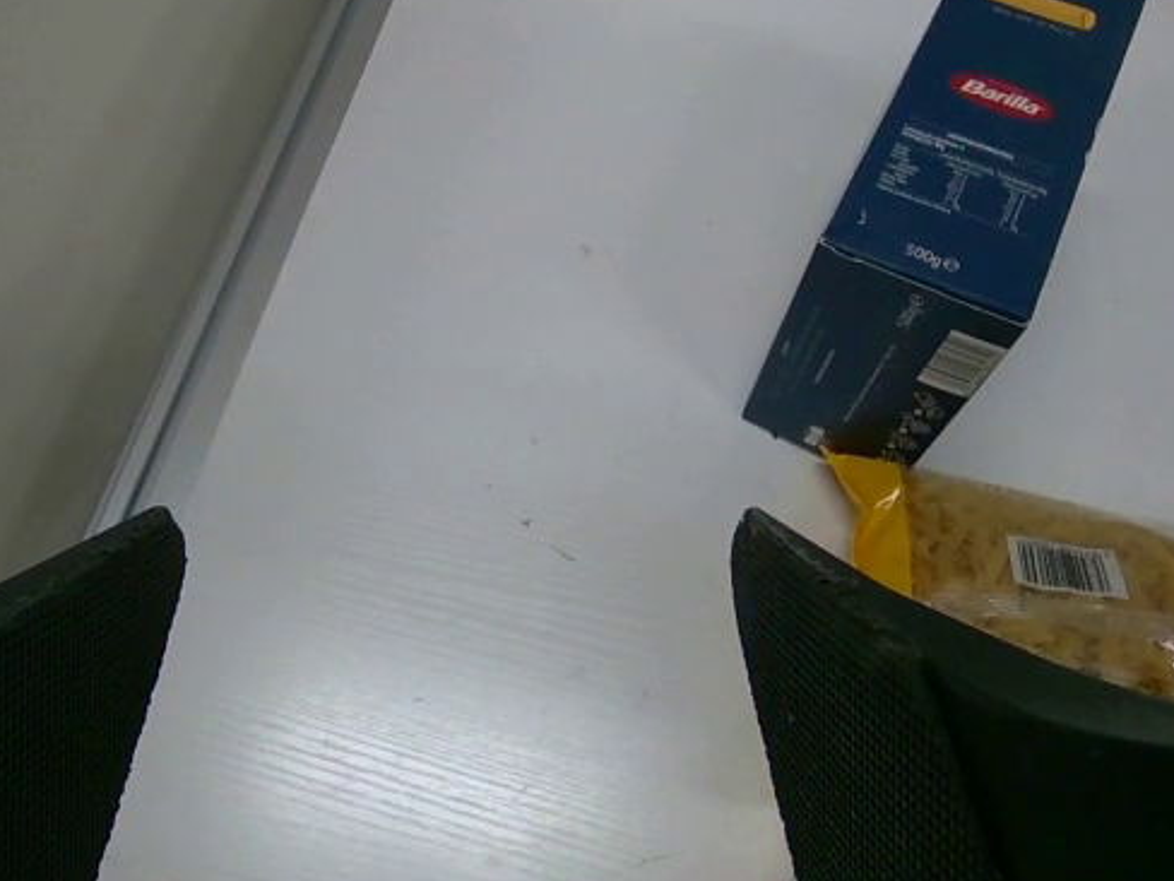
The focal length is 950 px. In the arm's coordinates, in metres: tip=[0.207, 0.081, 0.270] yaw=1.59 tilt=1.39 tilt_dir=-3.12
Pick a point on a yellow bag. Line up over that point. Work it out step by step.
Yellow bag: pixel (1148, 610)
Going straight down, the gripper lands at: (482, 778)
Gap right in the image ≈ 0.238 m
Gap up in the image ≈ 0.046 m
Image right, in the arm's axes = (cos(yaw), sin(yaw)) = (cos(1.59), sin(1.59)) = (-0.019, 1.000)
Image up, in the arm's axes = (-sin(yaw), cos(yaw)) = (-1.000, -0.019)
Move = gap right · image right + gap up · image up = 0.238 · (-0.019, 1.000) + 0.046 · (-1.000, -0.019) = (-0.051, 0.237) m
Goal = tip + move = (0.207, 0.081) + (-0.051, 0.237) = (0.156, 0.318) m
Length of the move = √((-0.051)² + 0.237²) = 0.242 m
Lined up already (within 0.02 m)? 0.242 ≥ 0.02, so no
